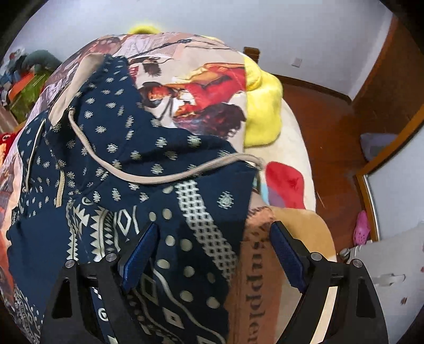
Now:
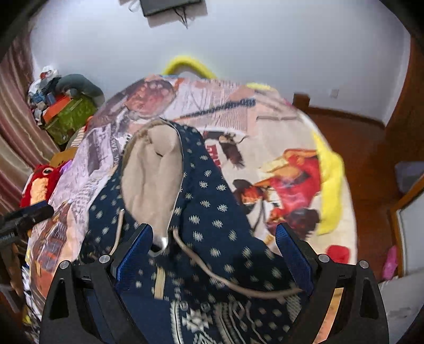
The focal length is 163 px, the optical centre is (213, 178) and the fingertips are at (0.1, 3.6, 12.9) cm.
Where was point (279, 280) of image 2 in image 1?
[172, 163]
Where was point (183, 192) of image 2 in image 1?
[88, 82]
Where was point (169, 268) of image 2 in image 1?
[61, 156]
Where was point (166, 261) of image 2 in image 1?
[59, 146]
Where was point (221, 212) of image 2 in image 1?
[117, 95]
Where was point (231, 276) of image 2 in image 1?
[114, 159]
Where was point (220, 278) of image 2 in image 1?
[103, 163]
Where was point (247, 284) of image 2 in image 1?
[131, 168]
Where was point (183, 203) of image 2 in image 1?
[84, 89]
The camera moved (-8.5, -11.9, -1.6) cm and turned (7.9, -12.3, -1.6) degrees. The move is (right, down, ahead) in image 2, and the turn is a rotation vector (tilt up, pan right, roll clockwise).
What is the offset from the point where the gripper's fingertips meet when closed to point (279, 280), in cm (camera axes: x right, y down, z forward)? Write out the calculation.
Same point in image 1: (172, 163)
Lens distortion: too large to triangulate
Depth ≈ 15.1 cm
Right of the camera ≈ 7.6 cm
Down from the camera ≈ 11.8 cm
From the fingertips = (right, down, depth) - fingertips = (7.6, 11.8, 15.1) - (0.1, 3.6, 12.9) = (7.5, 8.2, 2.2) cm
If I closed now, would that point be between the fingertips? no
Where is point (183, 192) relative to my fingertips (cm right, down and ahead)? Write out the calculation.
Same point in image 1: (88, 82)
Lens distortion: too large to triangulate
Depth ≈ 19.3 cm
Right of the camera ≈ -3.7 cm
Down from the camera ≈ 1.7 cm
From the fingertips = (right, down, depth) - fingertips = (-3.7, 1.7, 19.3) - (0.1, 3.6, 12.9) = (-3.8, -1.9, 6.4) cm
If I closed now, would that point be between the fingertips? no
